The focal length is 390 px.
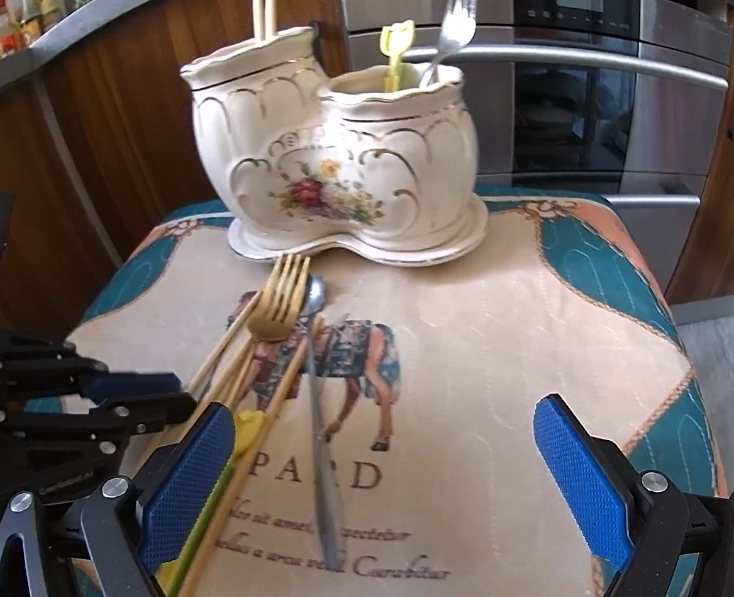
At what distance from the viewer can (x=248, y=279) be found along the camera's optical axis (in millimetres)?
269

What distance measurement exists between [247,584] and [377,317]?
0.16 metres

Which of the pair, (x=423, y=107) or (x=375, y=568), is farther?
(x=423, y=107)

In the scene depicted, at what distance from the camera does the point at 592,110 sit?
419 mm

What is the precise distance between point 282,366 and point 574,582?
17.8 centimetres

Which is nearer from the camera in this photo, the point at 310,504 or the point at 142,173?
the point at 310,504

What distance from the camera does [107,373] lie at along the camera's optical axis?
16.6 cm

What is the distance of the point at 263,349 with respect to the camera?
219 mm

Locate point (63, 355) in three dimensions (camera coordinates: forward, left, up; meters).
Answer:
(0.162, 0.167, -0.031)

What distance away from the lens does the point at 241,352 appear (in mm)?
216

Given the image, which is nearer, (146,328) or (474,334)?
(474,334)

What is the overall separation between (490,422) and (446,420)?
0.067 feet

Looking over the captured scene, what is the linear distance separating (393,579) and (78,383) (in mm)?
179

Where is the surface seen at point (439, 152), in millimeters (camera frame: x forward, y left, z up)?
(184, -36, 74)

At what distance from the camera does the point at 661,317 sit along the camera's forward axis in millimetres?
183

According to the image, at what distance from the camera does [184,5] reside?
0.33 meters

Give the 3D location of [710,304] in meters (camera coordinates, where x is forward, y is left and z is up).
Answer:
(0.670, -0.836, -0.016)

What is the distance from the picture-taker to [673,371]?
155 mm

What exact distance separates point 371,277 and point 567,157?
0.41 meters

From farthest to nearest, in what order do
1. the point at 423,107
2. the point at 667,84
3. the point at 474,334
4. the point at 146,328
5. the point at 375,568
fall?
the point at 667,84, the point at 146,328, the point at 474,334, the point at 423,107, the point at 375,568

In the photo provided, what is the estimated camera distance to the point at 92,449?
12.9 centimetres

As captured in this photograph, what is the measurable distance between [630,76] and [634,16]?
0.09 m

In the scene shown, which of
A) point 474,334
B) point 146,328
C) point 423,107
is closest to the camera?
point 423,107
